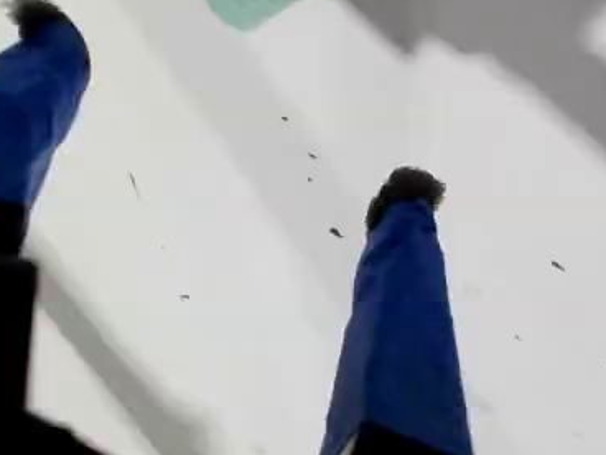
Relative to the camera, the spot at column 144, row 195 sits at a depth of 0.294 metres.
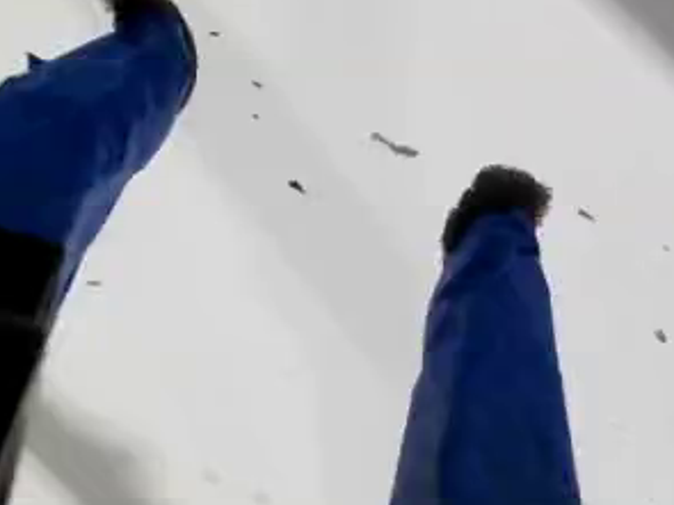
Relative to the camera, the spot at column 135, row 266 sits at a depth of 0.310 metres.
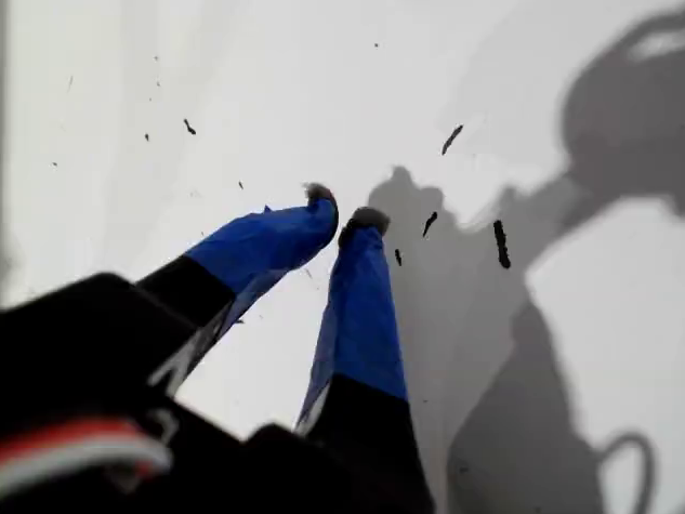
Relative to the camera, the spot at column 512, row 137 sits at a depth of 0.184 metres.
